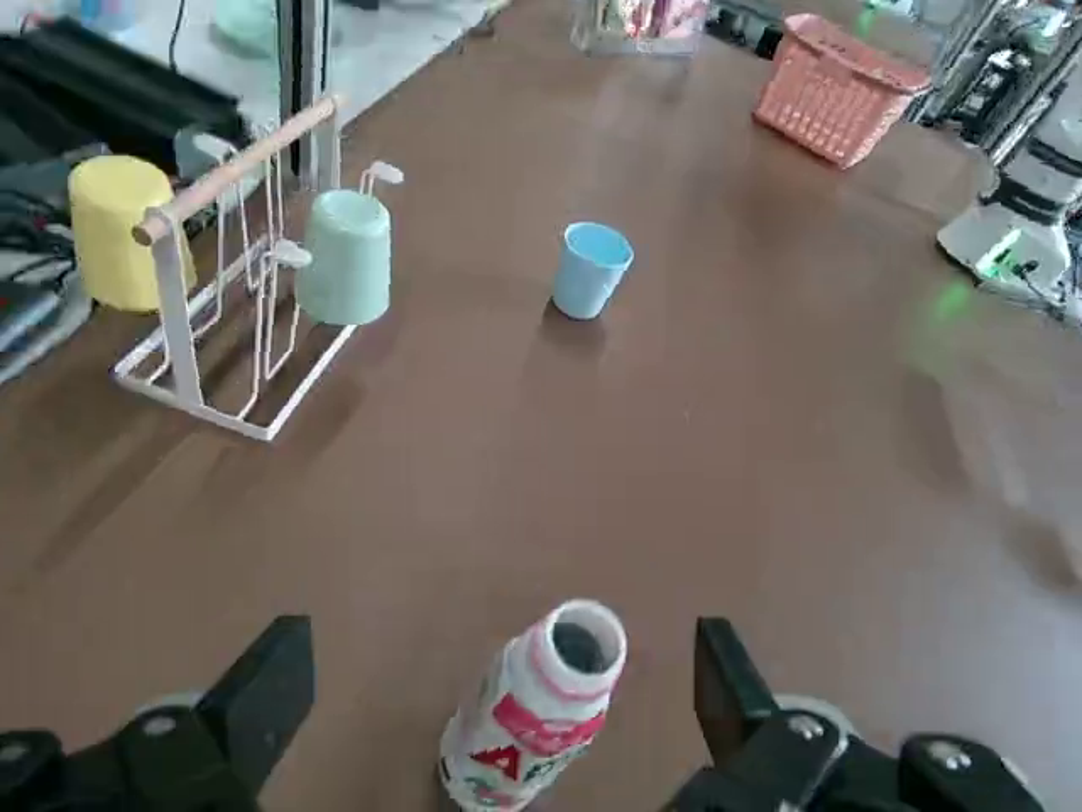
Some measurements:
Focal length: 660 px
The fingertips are 297 mm off the work surface.
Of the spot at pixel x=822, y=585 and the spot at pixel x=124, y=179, the spot at pixel x=822, y=585 is lower.
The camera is 443 mm above the work surface.
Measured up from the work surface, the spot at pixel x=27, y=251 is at 38 mm.
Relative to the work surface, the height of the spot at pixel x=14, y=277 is 26 mm.
